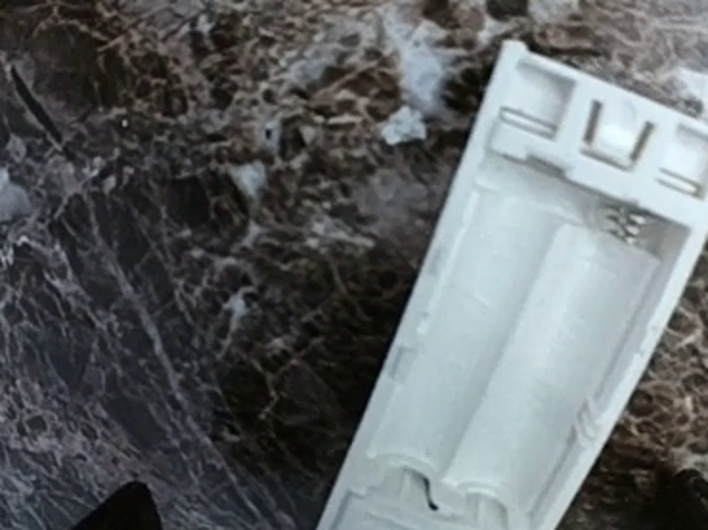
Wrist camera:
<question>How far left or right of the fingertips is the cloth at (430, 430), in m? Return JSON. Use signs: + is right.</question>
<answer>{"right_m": null}</answer>
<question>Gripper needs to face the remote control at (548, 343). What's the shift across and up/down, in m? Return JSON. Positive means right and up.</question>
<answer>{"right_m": 0.016, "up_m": 0.036}</answer>
